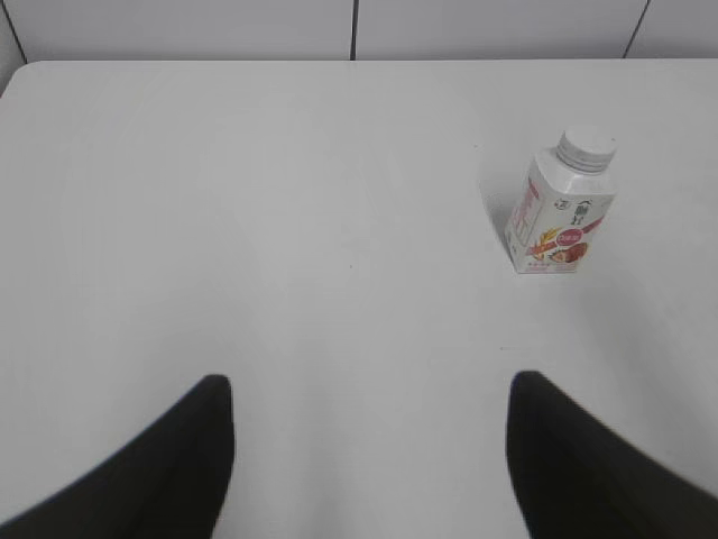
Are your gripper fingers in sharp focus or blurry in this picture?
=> Blurry
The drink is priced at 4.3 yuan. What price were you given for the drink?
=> 4.3 yuan
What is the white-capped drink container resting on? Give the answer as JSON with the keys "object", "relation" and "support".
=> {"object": "white-capped drink container", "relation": "on", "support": "white surface"}
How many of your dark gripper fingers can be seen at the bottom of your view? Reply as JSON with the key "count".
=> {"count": 2}
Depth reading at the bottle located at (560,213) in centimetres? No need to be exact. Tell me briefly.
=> 38 cm or so.
